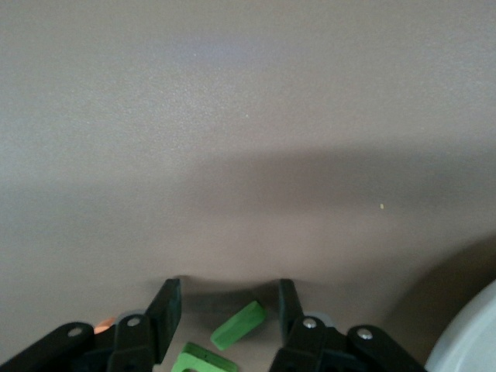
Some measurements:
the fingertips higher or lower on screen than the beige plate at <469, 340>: Higher.
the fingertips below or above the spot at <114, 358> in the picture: Above.
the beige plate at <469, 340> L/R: Right.
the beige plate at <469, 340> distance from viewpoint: 0.120 m.
